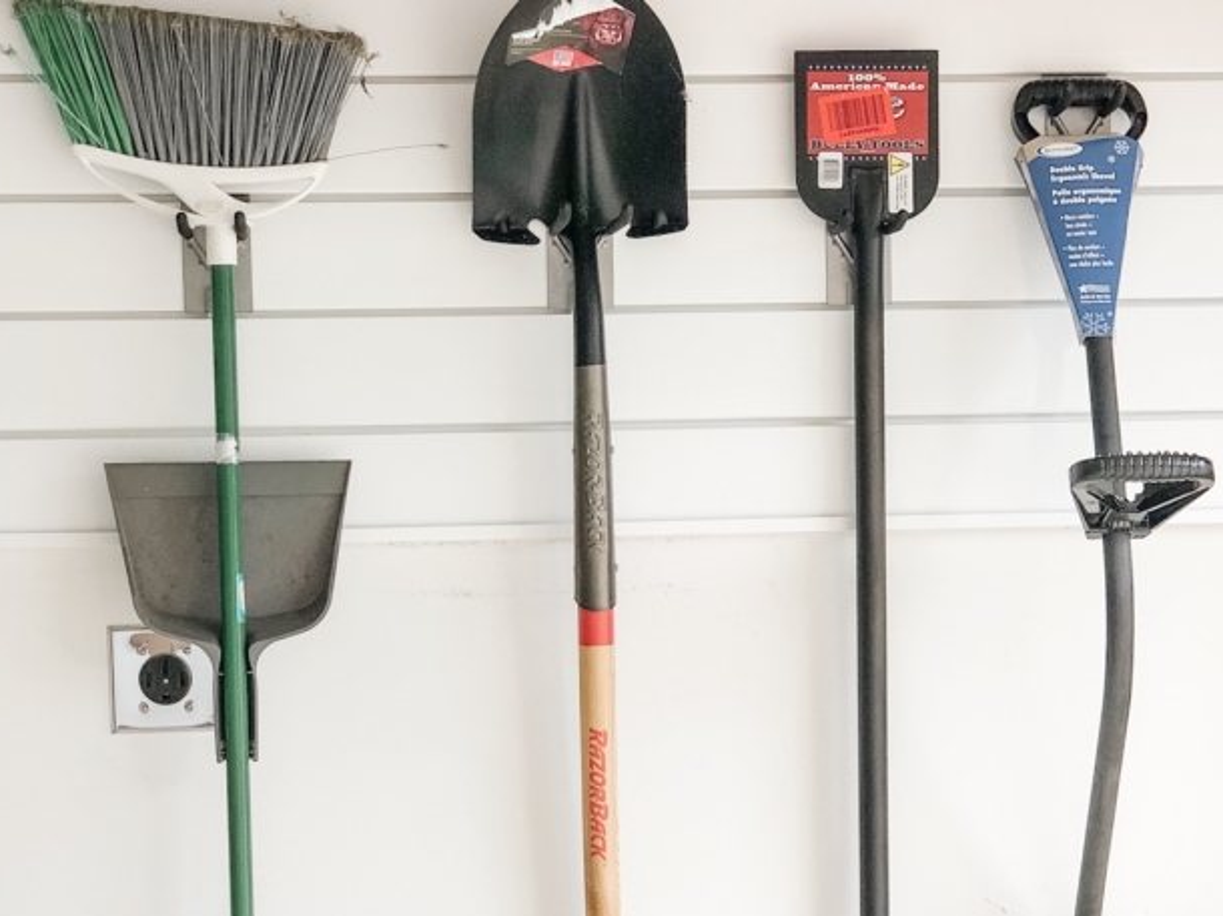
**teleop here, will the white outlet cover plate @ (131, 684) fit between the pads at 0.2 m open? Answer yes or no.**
yes

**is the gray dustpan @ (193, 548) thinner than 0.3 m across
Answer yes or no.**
yes

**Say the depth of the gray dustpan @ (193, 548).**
1.87 m

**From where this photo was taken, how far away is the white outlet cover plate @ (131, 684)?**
1.90 m

